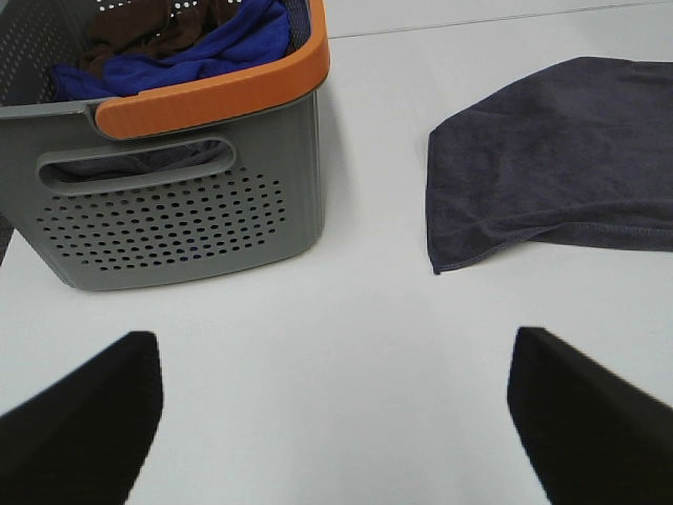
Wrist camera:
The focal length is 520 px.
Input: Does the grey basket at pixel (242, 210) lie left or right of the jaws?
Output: Left for the grey basket at pixel (242, 210).
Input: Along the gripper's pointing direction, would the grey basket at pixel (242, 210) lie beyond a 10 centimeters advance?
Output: Yes
